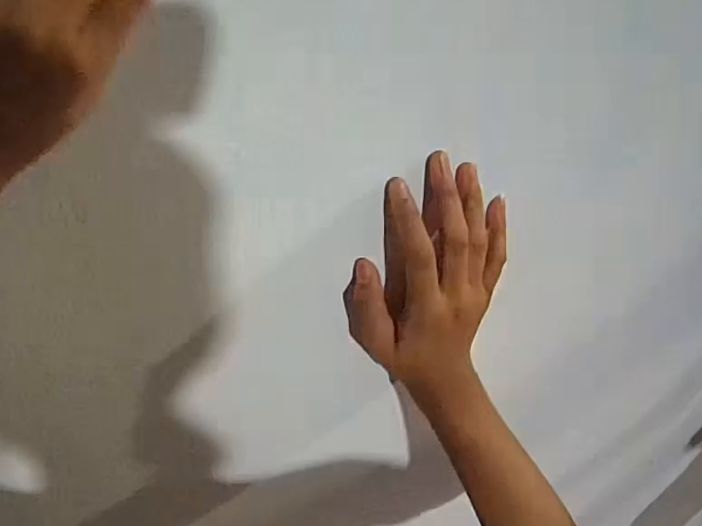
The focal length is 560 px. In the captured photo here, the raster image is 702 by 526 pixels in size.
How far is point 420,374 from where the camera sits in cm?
36.3

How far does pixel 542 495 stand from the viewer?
364 millimetres

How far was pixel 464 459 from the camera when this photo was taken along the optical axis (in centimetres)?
37.3

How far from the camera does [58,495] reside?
1.341 ft

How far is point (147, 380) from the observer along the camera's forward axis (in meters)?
0.346

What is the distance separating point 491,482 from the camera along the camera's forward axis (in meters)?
0.363

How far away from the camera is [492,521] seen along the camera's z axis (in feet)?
1.204
